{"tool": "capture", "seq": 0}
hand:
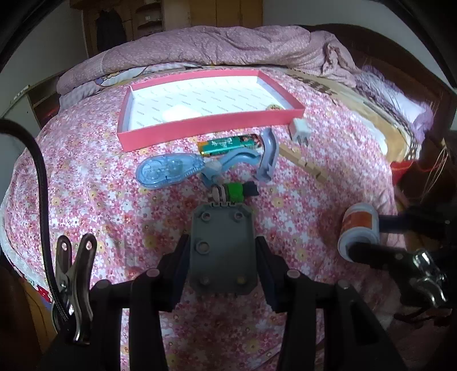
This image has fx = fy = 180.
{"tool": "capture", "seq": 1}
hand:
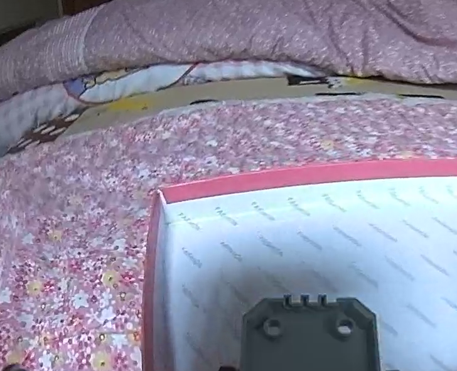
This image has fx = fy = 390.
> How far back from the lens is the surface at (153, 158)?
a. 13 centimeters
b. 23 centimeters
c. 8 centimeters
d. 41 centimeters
d
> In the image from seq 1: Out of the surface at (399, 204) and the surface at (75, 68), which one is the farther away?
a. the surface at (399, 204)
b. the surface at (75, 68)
b
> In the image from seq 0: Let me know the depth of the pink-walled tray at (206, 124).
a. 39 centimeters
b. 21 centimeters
b
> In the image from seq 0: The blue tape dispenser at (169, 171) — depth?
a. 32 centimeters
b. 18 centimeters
b
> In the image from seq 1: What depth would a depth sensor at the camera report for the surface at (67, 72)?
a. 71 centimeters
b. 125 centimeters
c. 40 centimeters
a
